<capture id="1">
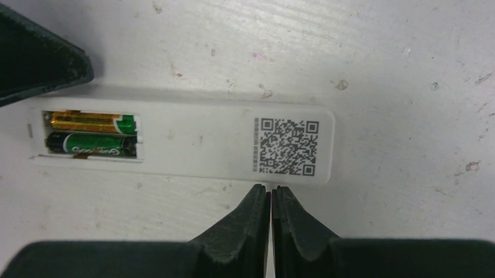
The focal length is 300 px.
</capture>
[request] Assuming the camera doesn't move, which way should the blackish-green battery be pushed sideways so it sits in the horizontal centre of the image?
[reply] right
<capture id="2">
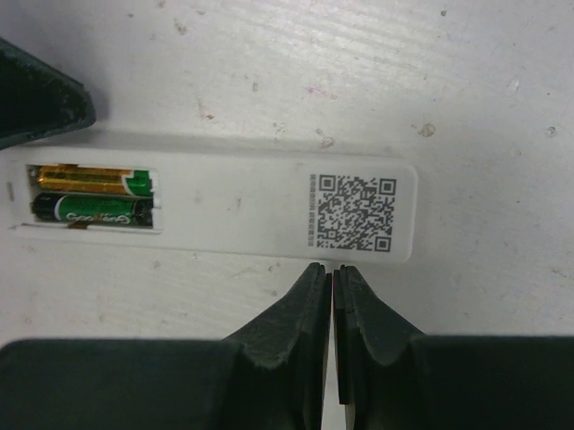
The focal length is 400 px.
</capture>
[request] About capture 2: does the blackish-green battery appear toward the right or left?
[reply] left
